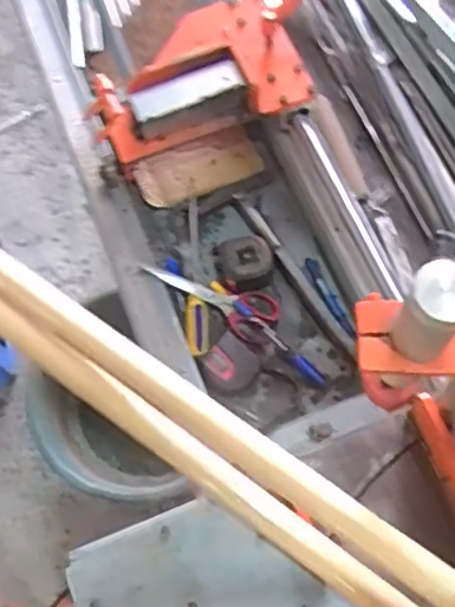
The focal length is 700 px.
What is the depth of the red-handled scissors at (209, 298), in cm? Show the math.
Opposite edges: (142, 264), (289, 349)
Physical size parallel to the image plane ≈ 19.4 cm
Apparent size = √((289 - 142)² + (349 - 264)²) = 170 px
Distance from the camera = focal length · physical size / apparent size = 700 · 19.4 / 170 = 79.9 cm
